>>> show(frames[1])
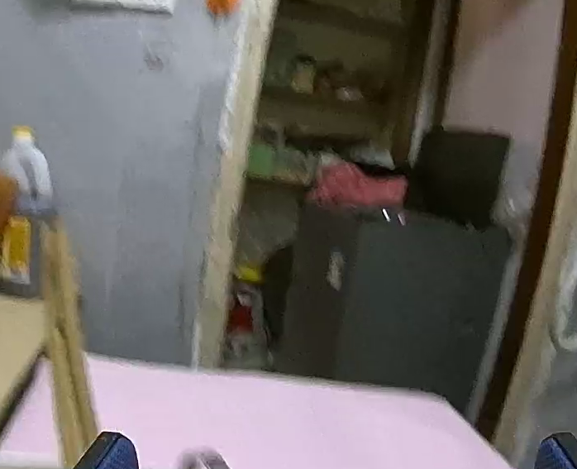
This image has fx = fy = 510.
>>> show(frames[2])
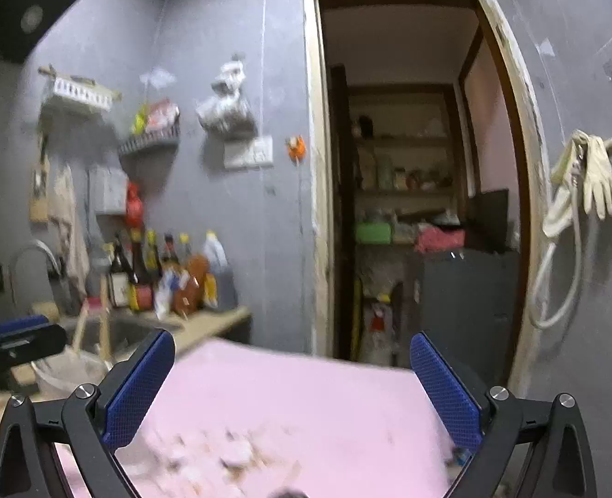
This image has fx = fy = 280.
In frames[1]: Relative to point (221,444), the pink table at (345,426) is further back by 6.7 centimeters.
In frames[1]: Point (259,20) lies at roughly 79.0 centimeters from the camera.
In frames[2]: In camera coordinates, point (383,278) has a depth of 202.6 centimeters.
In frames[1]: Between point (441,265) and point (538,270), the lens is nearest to point (538,270).
